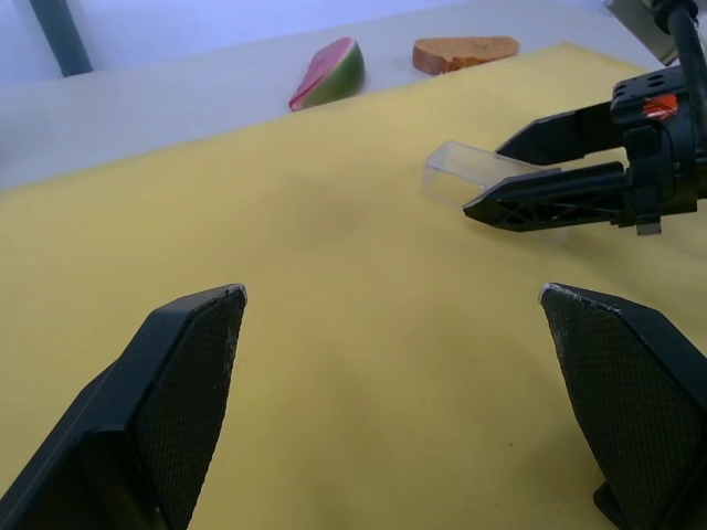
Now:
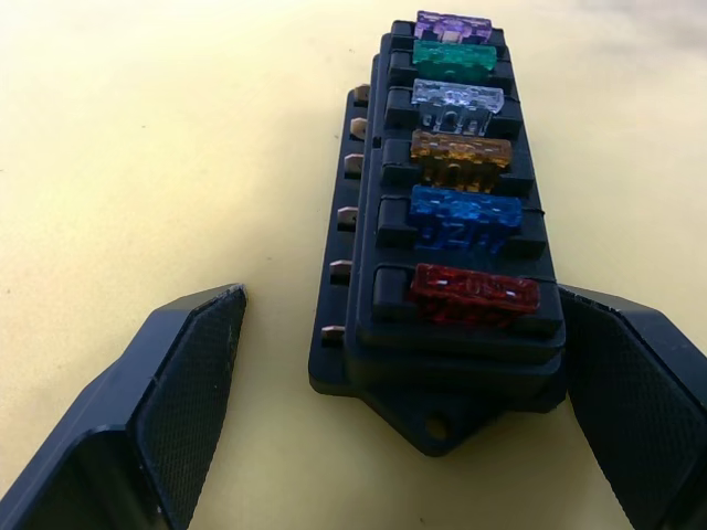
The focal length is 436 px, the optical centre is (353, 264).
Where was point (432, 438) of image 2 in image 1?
out of view
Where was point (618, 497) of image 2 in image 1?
on the gripper
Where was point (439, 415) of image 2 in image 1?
out of view
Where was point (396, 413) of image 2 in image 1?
out of view
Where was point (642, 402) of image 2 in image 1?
on the gripper
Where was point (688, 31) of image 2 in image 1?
out of view
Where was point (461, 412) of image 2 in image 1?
out of view
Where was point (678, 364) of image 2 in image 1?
on the gripper
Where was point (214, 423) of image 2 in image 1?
on the gripper
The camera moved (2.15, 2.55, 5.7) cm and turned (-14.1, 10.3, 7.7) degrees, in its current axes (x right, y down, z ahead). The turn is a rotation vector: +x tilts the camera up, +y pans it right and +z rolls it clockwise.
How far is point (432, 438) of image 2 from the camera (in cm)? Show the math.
Same point in image 1: out of view, so can't triangulate
Depth by eye ≈ 8.1 cm
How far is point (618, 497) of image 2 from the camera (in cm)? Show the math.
Same point in image 1: it moves with the camera, so can't triangulate
Depth by eye ≈ 7.1 cm
